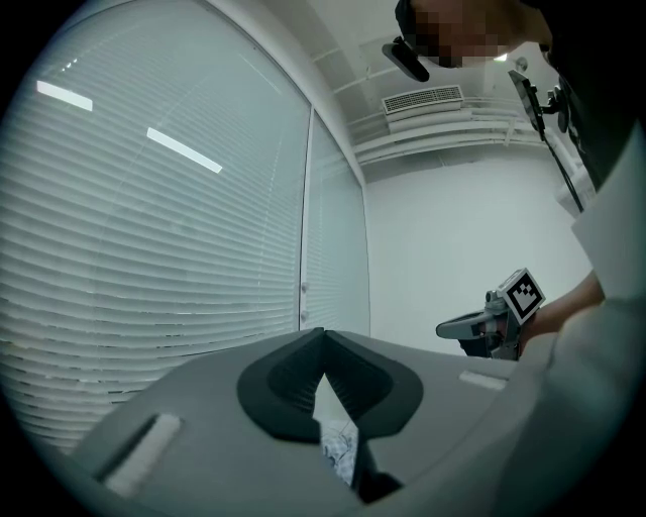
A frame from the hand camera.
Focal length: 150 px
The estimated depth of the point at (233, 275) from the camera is 35.1cm.
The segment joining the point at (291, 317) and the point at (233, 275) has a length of 25.9cm.
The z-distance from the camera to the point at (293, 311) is 52.5cm.
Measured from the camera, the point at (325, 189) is 84.6cm away.
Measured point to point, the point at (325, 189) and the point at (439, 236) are 138.2cm apart.
